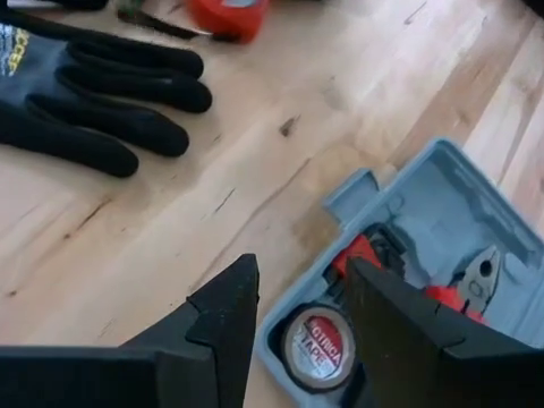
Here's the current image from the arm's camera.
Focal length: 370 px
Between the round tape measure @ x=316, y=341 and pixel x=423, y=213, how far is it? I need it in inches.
Around 4.8 inches.
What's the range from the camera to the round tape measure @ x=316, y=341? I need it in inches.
Maybe 7.5 inches.
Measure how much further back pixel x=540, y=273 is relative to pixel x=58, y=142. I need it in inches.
Something like 2.5 inches.
